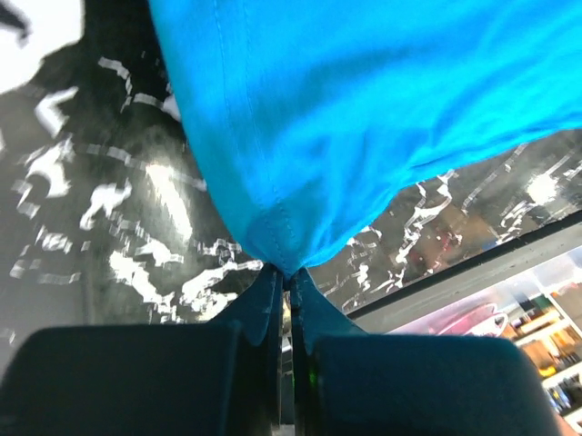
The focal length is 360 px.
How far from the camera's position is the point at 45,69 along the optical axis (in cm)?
7.8

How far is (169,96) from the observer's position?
95 mm

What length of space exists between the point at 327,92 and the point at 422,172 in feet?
0.25

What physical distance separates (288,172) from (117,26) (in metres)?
0.07

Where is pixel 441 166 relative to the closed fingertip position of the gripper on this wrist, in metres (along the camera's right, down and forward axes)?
(0.073, -0.045, 0.019)

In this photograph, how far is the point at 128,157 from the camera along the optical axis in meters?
0.10

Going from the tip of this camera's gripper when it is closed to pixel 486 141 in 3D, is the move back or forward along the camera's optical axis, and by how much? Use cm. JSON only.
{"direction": "forward", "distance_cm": 1.9}

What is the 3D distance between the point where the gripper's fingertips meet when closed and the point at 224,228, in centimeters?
3.2

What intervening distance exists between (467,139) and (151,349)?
166 millimetres

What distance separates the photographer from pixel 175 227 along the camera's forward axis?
0.14m

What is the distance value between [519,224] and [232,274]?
0.28 meters

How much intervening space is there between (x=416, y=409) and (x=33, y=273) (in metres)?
0.14

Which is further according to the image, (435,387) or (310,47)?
(310,47)

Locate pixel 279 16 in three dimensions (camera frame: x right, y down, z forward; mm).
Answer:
(-3, -51, 88)

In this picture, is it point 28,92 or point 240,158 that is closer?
point 28,92

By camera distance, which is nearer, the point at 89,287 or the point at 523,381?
the point at 523,381

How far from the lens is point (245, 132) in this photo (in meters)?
0.11

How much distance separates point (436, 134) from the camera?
0.488 feet

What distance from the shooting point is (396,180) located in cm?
15.9

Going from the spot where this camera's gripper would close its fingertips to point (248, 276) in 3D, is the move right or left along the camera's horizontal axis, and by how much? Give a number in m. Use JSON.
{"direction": "left", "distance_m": 0.022}

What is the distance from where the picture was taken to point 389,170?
0.498 ft

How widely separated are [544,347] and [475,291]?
12.435 feet

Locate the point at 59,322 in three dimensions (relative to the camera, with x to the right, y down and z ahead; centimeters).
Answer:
(-10.6, 4.6, 15.9)

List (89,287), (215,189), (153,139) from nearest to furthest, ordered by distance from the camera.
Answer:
1. (153,139)
2. (215,189)
3. (89,287)

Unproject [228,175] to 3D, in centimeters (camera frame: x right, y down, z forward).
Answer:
(-2.2, -1.6, 12.3)

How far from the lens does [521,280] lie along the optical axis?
57.2cm

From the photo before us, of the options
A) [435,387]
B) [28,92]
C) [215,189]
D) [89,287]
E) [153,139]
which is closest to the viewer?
[435,387]
